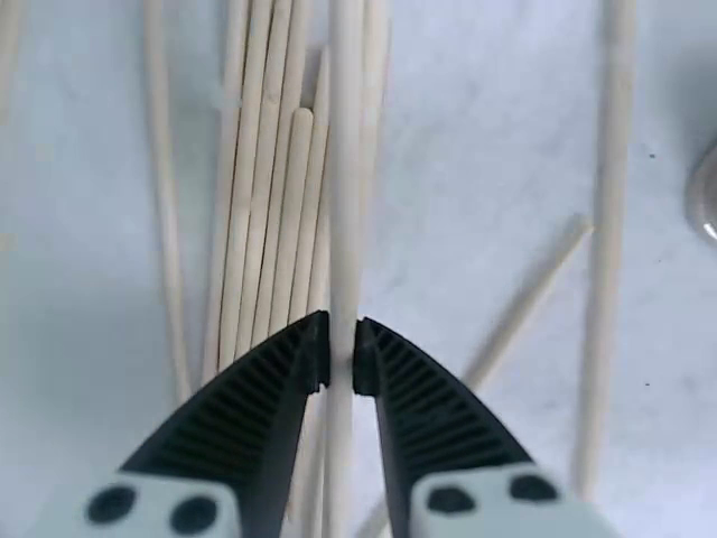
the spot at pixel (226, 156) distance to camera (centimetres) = 15.9
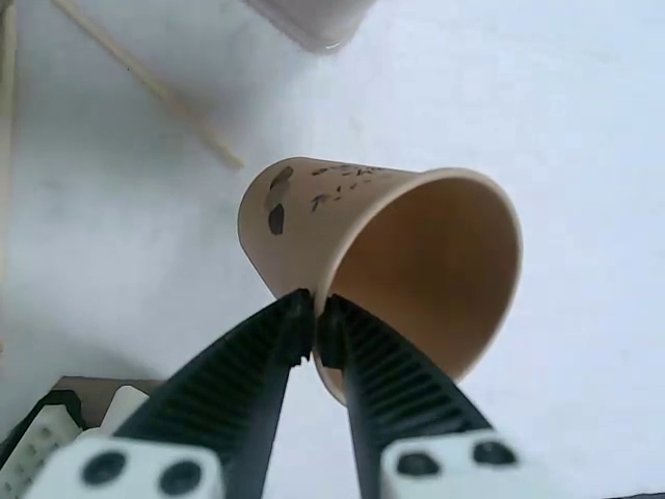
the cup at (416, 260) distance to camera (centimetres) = 19.8
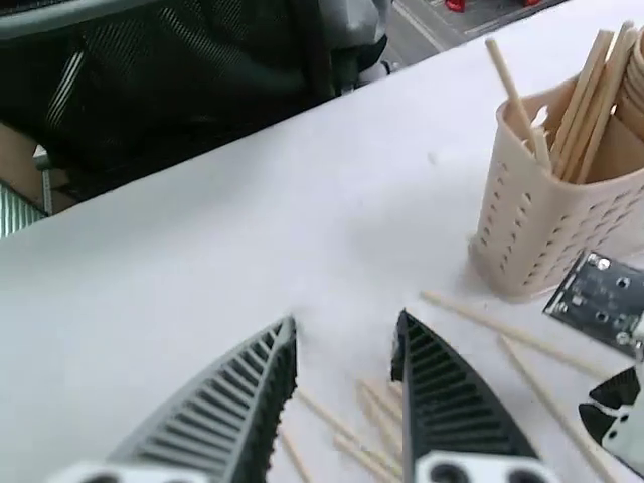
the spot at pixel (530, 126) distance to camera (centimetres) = 25.0
